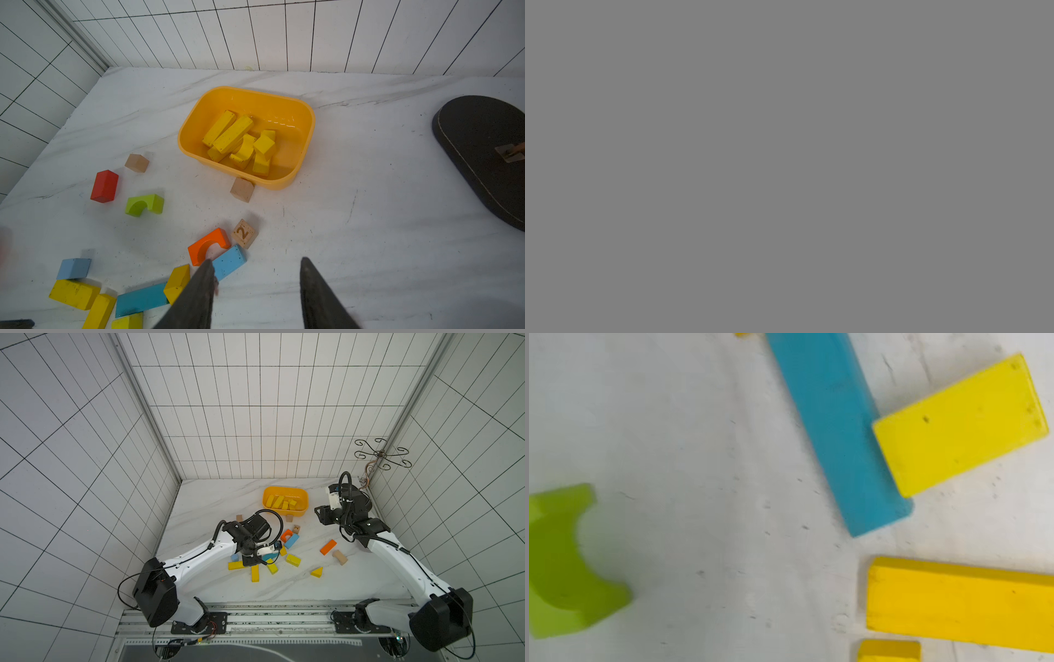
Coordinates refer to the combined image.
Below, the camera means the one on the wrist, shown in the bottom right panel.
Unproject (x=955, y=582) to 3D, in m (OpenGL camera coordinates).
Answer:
(0.070, -0.034, -0.168)

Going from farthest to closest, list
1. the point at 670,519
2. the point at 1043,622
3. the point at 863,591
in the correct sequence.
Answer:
the point at 670,519, the point at 863,591, the point at 1043,622

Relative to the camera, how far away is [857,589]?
0.655 ft

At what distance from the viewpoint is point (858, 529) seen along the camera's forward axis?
17.9 cm

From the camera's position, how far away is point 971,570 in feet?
0.560

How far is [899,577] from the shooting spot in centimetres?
17.6

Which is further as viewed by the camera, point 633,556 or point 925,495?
point 633,556

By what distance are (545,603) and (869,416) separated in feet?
0.537

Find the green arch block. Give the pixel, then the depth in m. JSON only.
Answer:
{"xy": [554, 562], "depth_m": 0.231}

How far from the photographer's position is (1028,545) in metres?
0.167

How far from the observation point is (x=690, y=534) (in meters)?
0.224

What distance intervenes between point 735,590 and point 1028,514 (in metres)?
0.145

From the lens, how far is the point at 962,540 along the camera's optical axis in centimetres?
17.7

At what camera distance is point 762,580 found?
0.216 m

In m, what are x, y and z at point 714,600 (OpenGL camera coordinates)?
(-0.035, -0.049, -0.228)

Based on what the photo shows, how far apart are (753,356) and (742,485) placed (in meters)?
0.055

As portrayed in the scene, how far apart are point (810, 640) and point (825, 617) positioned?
15 mm

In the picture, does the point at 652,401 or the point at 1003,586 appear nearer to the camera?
the point at 1003,586
